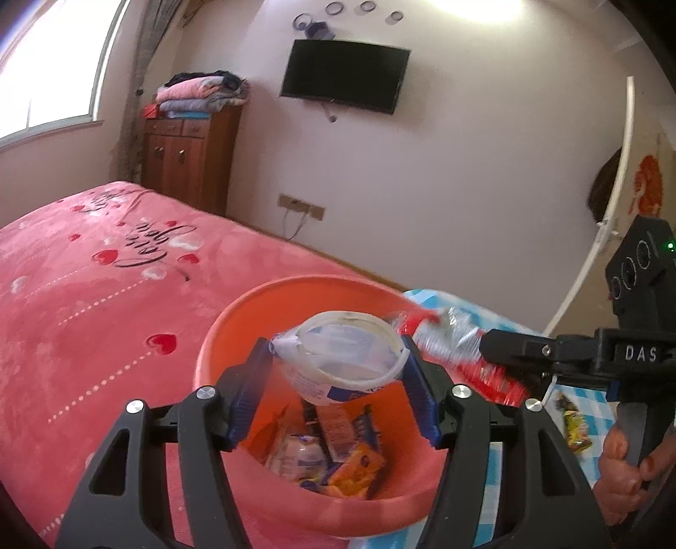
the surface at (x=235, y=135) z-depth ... 162.0cm
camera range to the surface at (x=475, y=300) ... 150.1cm
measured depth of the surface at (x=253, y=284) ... 59.3cm
